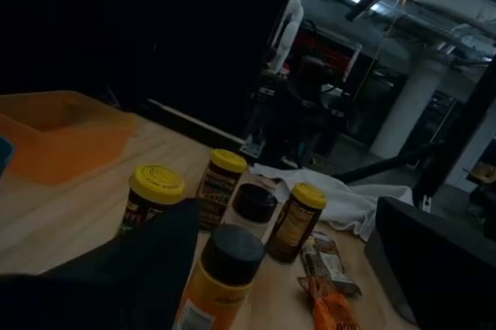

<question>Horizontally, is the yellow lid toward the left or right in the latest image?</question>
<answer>left</answer>
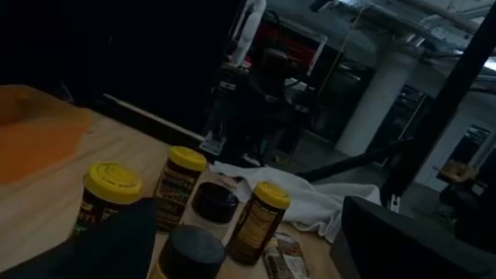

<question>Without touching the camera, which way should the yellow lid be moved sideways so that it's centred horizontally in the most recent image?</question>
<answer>right</answer>
